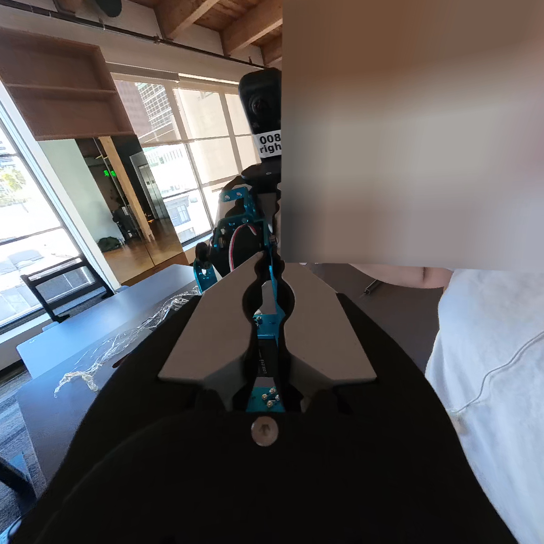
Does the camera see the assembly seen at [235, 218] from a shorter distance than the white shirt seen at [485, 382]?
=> yes
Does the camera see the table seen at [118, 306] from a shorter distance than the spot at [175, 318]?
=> no
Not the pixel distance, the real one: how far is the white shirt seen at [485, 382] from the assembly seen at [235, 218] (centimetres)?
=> 30.1 centimetres
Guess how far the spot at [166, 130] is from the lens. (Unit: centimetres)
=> 359.1 centimetres
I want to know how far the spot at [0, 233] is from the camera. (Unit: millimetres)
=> 2419 millimetres
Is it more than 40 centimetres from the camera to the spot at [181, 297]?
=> yes
